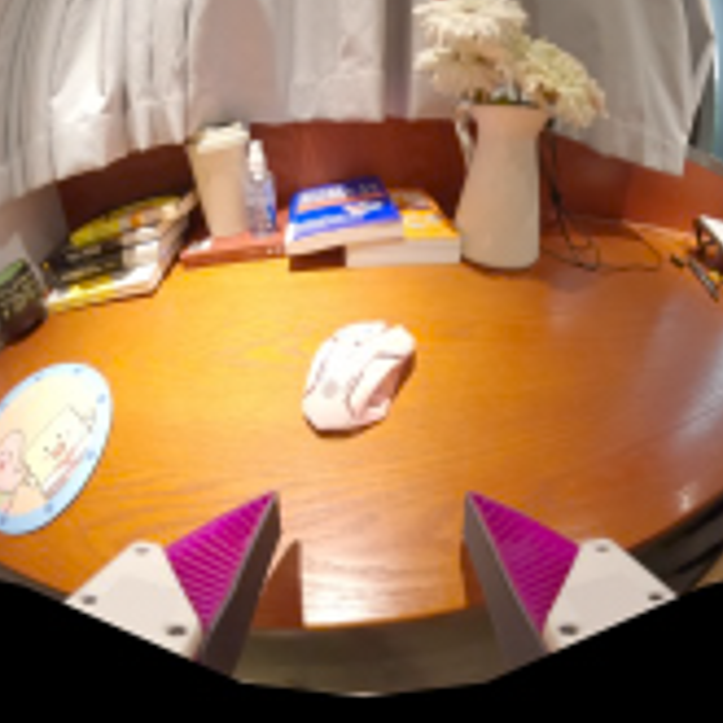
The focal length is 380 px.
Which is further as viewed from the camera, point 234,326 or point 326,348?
point 234,326

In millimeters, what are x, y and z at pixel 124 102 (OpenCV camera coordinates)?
(-287, -307, 309)

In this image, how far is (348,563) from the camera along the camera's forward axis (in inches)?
8.26

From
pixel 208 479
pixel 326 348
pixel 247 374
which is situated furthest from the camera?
pixel 247 374

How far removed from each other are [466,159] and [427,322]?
28.2cm

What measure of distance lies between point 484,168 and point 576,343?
241 millimetres

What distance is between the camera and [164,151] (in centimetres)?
51.2

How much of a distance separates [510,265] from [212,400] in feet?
1.27

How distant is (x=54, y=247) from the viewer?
1.707ft

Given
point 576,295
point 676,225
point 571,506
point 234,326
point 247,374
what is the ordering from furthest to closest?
point 676,225 > point 576,295 > point 234,326 > point 247,374 > point 571,506

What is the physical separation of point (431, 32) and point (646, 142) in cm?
44.1

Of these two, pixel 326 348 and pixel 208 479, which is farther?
pixel 326 348

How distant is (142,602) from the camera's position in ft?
0.23

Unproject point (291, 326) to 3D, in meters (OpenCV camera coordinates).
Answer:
(-0.072, -0.036, 0.390)

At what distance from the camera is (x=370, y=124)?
533mm

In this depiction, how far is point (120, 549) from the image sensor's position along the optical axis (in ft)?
0.67

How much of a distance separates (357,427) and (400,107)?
17.34 inches

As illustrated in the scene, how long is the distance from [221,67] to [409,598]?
57.9 cm

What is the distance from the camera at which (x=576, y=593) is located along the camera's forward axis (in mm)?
74

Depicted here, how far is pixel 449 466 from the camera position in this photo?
0.26 meters

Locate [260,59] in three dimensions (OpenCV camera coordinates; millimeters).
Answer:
(-137, -405, 380)

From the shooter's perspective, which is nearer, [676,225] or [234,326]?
[234,326]

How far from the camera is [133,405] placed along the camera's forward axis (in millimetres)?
308
